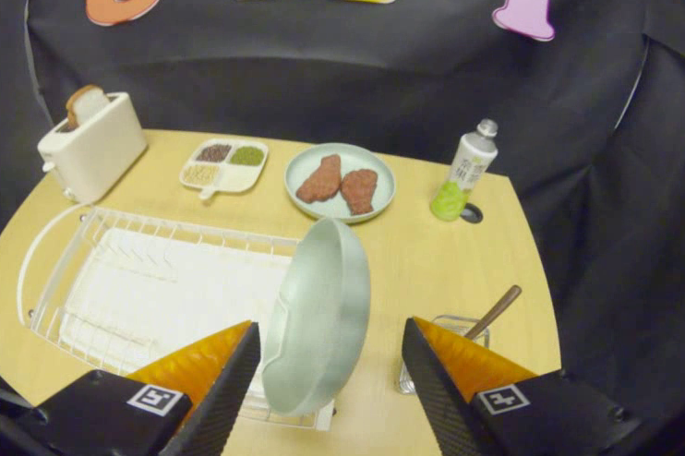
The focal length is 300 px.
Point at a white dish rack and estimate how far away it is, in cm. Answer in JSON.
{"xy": [160, 280], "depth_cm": 38.2}
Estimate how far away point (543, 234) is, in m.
0.88
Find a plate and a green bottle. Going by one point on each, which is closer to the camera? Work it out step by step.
Plate: at (356, 155), depth ≈ 63.0 cm
Green bottle: at (475, 155), depth ≈ 42.3 cm
Compare the depths: 42.3 < 63.0
Closer: green bottle
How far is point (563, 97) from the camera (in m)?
0.54
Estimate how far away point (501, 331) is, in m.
0.38
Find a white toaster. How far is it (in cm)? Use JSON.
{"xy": [90, 153], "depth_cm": 40.6}
